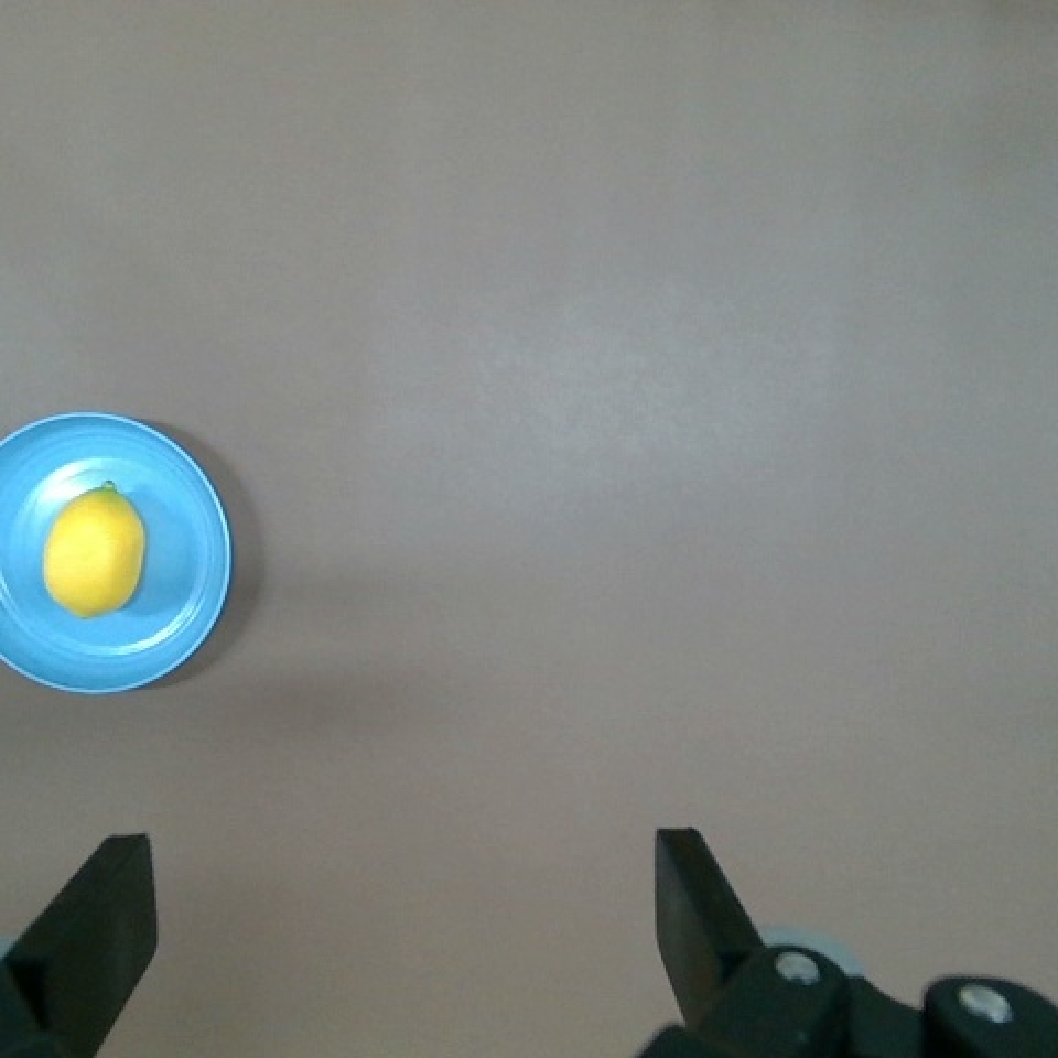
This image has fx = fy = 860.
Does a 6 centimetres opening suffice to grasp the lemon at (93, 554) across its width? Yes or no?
No

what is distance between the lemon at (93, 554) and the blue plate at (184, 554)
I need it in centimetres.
7.0 centimetres

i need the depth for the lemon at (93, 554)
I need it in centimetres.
56.2 centimetres

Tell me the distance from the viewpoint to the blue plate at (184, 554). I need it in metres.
0.618 metres

